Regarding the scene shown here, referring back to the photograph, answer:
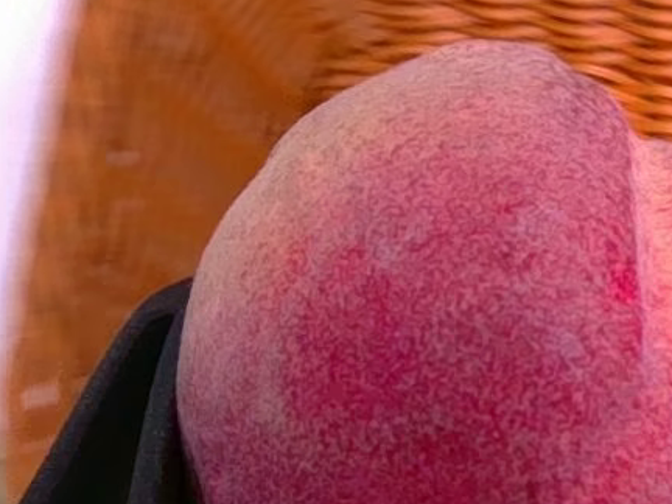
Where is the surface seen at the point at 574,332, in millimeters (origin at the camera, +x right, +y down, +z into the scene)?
(18, 6, 76)

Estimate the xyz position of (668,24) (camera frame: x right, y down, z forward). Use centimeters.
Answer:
(9.0, -6.1, 27.1)

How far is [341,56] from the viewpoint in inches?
11.86

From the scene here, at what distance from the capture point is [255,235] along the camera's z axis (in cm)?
9.1

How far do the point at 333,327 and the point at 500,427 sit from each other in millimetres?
16

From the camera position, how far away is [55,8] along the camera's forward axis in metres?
0.331

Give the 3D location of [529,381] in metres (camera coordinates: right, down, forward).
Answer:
(0.015, 0.010, 0.076)

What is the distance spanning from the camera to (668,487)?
0.249 feet

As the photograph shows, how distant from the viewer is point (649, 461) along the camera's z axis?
0.076m

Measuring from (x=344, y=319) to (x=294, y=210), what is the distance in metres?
0.012

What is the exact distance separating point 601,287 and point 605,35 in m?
0.219

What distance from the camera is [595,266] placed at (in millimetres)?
78

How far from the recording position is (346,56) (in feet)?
0.988

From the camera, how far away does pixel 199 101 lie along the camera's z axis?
256 millimetres

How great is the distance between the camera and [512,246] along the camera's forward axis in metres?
0.078
